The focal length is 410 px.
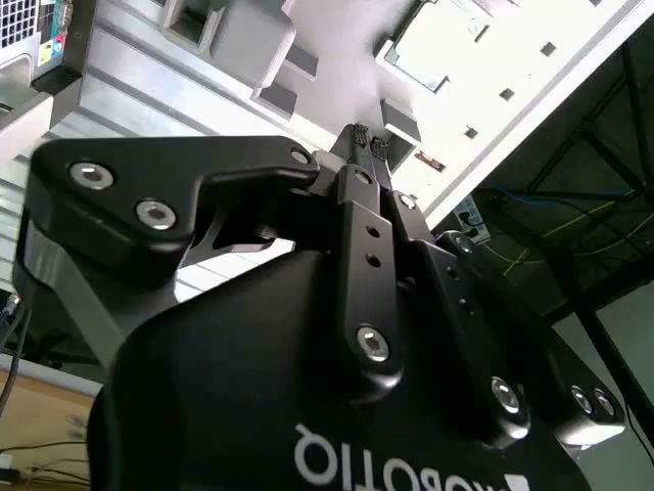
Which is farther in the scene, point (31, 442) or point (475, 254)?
point (31, 442)

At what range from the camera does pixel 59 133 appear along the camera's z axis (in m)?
0.35

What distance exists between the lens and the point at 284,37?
0.17 m

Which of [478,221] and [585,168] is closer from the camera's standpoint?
[585,168]

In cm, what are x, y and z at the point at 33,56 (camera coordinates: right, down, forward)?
(-18.9, -12.2, 26.0)

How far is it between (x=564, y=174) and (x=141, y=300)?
1427mm

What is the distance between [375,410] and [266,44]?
151 mm

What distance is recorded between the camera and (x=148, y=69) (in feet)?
1.04

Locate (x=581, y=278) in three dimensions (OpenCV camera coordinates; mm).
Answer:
(998, 134, 1558)

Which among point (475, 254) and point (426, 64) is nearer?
point (475, 254)

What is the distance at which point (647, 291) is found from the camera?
3.704 ft

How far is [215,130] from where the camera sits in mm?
350

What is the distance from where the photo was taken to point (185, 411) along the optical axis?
5.5cm

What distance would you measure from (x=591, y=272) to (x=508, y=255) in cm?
35.0

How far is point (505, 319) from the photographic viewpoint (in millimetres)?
108

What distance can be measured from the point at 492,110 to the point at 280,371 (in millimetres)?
330

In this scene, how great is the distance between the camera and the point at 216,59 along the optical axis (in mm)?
172

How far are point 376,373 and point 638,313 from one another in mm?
1394

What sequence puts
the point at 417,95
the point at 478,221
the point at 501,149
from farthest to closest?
the point at 478,221
the point at 501,149
the point at 417,95

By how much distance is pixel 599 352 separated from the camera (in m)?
1.16

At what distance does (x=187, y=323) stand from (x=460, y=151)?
339 millimetres

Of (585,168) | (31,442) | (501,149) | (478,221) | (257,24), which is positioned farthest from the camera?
(478,221)

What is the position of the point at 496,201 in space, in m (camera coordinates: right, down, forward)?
(0.560, -0.142, 1.323)
